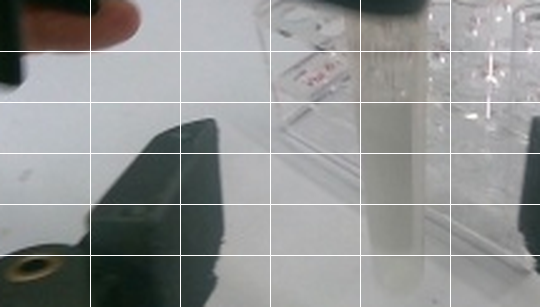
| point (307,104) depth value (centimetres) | 31.1 |
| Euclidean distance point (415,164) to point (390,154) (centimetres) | 0.6 |
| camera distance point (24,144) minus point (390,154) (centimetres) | 21.8 |
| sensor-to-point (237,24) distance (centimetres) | 40.3 |
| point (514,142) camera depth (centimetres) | 18.3 |
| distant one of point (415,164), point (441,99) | point (441,99) |
